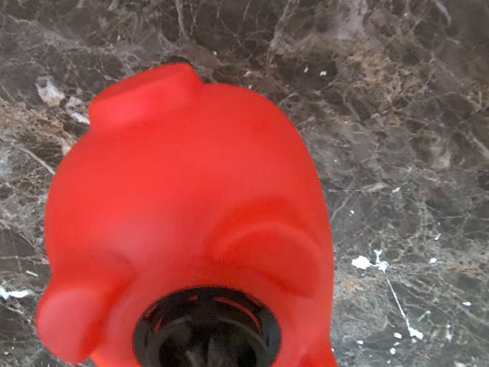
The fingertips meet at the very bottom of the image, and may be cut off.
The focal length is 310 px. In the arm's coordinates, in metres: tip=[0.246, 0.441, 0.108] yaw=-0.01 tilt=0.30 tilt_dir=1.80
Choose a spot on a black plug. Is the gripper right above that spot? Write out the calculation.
Black plug: pixel (269, 330)
Going straight down, the gripper lands at: (221, 234)
Offset right in the image ~ 0.018 m
Offset up in the image ~ 0.009 m (measured in the arm's xy plane; from this camera angle, the point appears below the landing spot)
Image right, in the arm's axes = (cos(yaw), sin(yaw)) = (cos(-0.01), sin(-0.01)) = (1.000, -0.010)
Image up, in the arm's axes = (-sin(yaw), cos(yaw)) = (0.010, 1.000)
Move = offset right * image right + offset up * image up = 0.018 * (1.000, -0.010) + 0.009 * (0.010, 1.000) = (0.018, 0.009) m
Target = tip + move = (0.246, 0.441) + (0.018, 0.009) = (0.264, 0.450) m
Length of the move = sqrt(0.018**2 + 0.009**2) = 0.02012 m
Lined up (within 0.02 m)? 0.02012 >= 0.02, so no
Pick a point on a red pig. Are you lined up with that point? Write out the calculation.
Red pig: pixel (187, 204)
Going straight down, the gripper lands at: (221, 234)
Offset right in the image ~ -0.005 m
Offset up in the image ~ 0.045 m
Image right, in the arm's axes = (cos(yaw), sin(yaw)) = (cos(-0.01), sin(-0.01)) = (1.000, -0.010)
Image up, in the arm's axes = (-sin(yaw), cos(yaw)) = (0.010, 1.000)
Move = offset right * image right + offset up * image up = -0.005 * (1.000, -0.010) + 0.045 * (0.010, 1.000) = (-0.005, 0.045) m
Target = tip + move = (0.246, 0.441) + (-0.005, 0.045) = (0.241, 0.486) m
Length of the move = sqrt((-0.005)**2 + 0.045**2) = 0.045 m
Lined up (within 0.02 m)? 0.045 >= 0.02, so no
